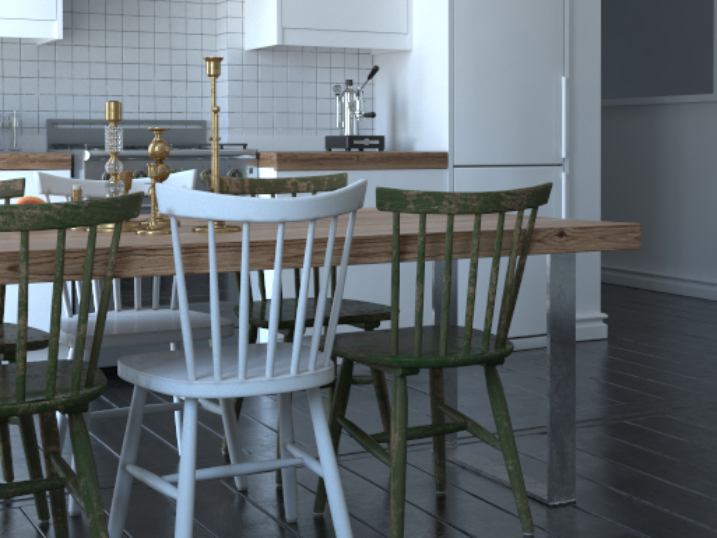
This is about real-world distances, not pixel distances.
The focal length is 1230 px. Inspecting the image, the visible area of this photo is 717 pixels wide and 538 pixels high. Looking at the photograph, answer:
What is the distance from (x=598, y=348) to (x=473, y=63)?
1.39m

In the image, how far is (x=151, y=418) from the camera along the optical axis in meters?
4.21

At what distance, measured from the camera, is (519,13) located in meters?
5.27

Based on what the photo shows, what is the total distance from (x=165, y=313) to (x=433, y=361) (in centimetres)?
105

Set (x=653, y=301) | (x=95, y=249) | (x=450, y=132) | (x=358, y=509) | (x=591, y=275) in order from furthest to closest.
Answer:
(x=653, y=301) → (x=591, y=275) → (x=450, y=132) → (x=358, y=509) → (x=95, y=249)

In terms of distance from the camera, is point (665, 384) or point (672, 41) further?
point (672, 41)

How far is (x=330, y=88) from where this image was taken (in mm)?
5699

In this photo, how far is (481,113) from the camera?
17.2 ft

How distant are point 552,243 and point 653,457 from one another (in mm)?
1008

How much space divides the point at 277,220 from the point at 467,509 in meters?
1.07

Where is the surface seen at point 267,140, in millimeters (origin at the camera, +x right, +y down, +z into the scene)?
(-409, -584, 5584)

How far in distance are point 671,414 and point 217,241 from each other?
214cm

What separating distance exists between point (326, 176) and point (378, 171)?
1266mm

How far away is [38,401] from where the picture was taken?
2.35m

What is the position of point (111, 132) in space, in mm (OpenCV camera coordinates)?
(-582, -325, 2935)

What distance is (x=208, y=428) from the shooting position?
4058 millimetres

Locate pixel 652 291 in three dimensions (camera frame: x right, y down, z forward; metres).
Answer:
(1.80, 0.14, 7.47)

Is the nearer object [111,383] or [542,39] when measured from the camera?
[111,383]

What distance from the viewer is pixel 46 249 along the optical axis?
2.39 m

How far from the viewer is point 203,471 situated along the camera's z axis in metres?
2.74

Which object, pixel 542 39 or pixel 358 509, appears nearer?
pixel 358 509

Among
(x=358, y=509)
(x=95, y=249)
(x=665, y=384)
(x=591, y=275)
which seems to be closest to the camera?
(x=95, y=249)

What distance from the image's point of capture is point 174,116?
5.54 m
